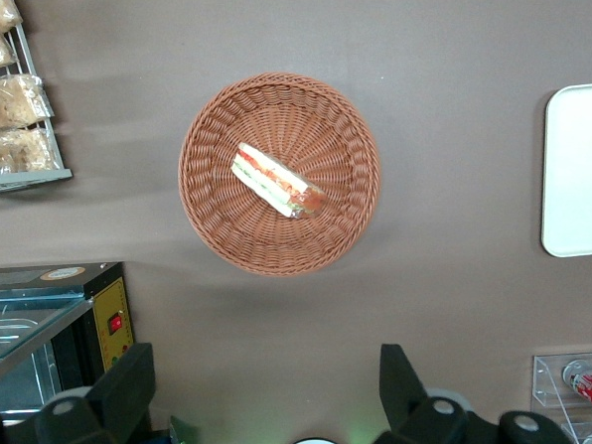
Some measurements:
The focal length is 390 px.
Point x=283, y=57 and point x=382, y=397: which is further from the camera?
point x=283, y=57
